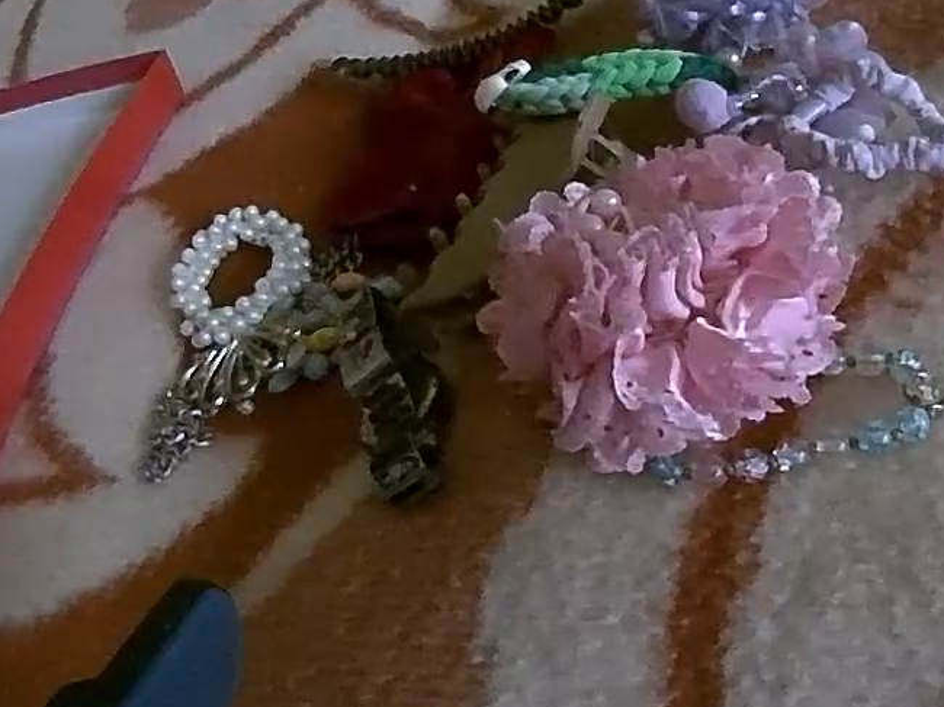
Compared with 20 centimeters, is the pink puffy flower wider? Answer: No
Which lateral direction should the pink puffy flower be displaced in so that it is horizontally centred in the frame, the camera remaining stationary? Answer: Left
